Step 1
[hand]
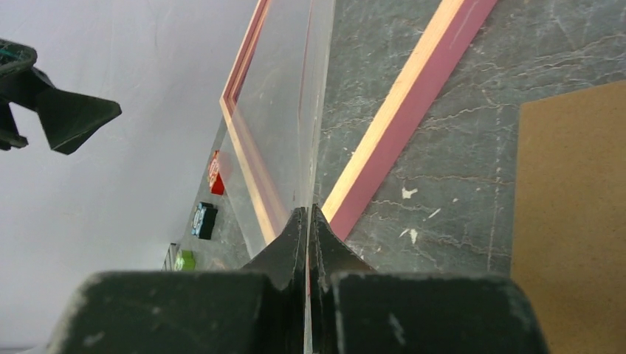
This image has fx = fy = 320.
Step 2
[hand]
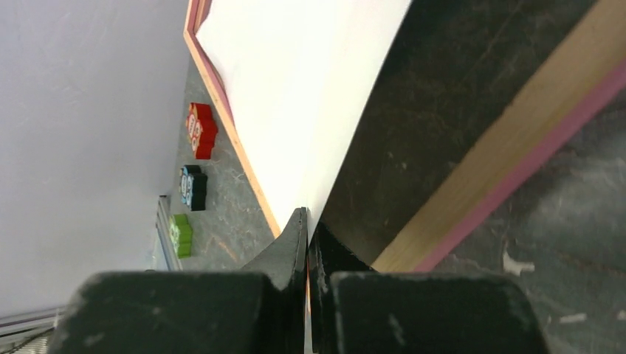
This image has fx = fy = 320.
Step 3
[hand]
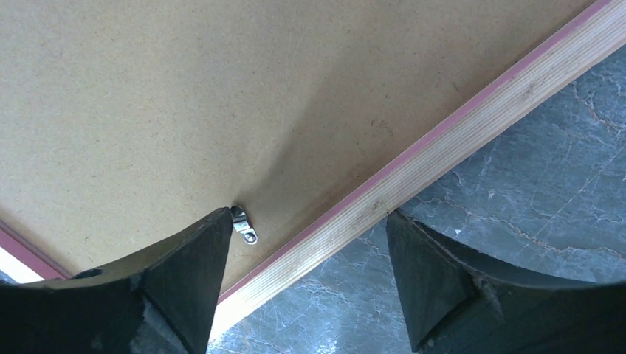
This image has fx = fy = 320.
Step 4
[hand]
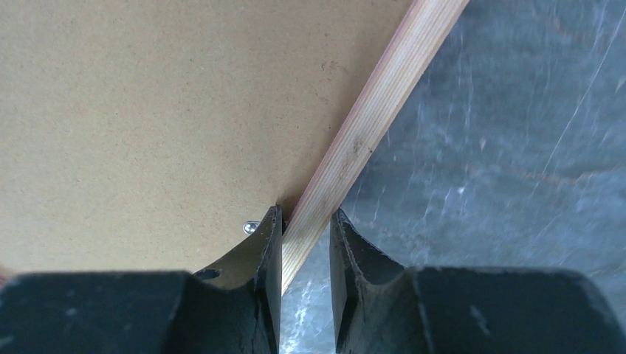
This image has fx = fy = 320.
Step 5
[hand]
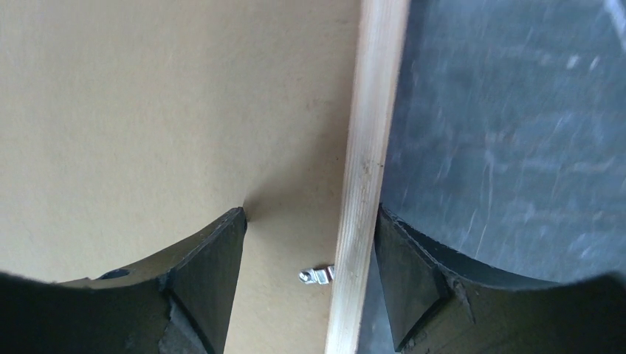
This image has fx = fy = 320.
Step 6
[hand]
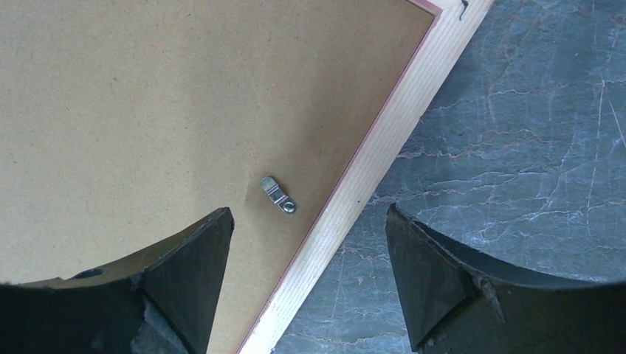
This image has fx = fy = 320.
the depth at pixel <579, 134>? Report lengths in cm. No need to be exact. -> 15 cm.
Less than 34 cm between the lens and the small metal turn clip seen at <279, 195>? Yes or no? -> Yes.
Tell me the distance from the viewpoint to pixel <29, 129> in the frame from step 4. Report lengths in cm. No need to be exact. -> 15 cm.
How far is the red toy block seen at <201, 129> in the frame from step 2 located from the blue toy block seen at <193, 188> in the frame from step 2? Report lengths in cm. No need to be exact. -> 8 cm.
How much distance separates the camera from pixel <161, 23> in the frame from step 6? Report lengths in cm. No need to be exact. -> 15 cm.
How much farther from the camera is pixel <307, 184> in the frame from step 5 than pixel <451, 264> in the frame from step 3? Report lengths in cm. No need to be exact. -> 7 cm.
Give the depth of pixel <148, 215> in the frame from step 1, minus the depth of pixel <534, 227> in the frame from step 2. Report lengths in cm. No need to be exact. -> 57 cm.
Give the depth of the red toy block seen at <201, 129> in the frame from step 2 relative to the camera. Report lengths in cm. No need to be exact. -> 38 cm.
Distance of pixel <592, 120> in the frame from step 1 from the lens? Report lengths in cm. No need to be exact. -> 12 cm.
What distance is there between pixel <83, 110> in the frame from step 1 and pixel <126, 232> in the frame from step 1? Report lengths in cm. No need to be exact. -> 45 cm.
